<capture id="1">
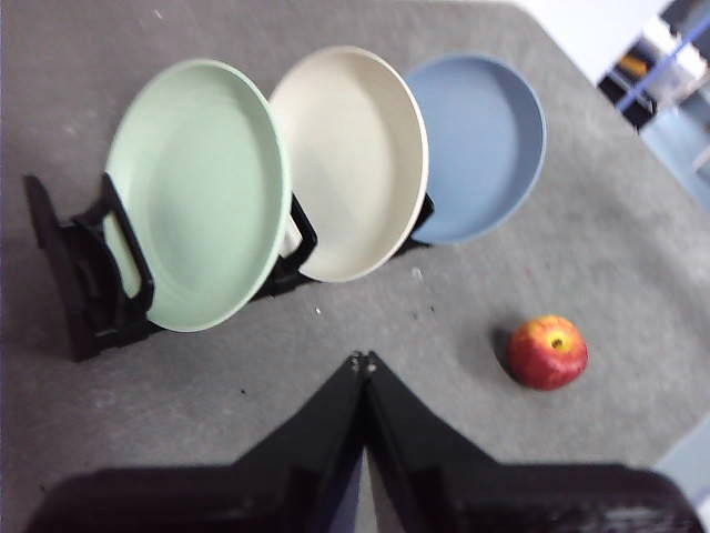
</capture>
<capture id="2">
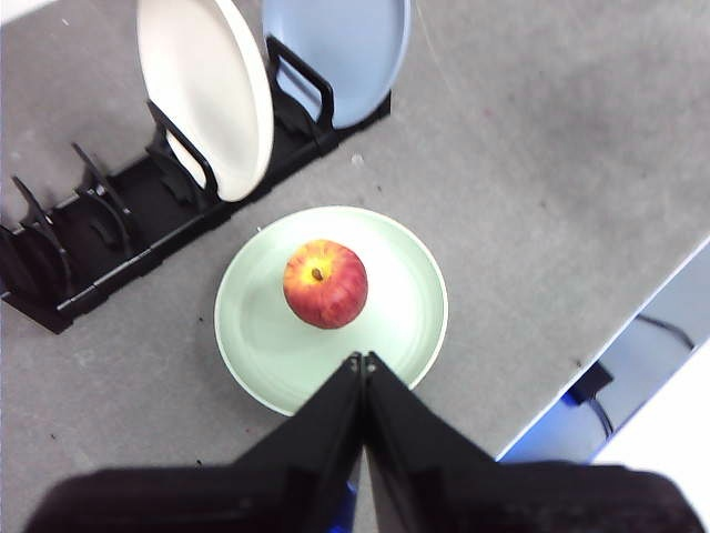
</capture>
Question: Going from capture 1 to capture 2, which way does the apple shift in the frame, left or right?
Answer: Left.

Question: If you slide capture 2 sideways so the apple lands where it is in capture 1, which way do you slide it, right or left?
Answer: Right.

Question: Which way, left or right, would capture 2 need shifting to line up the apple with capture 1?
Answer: Right.

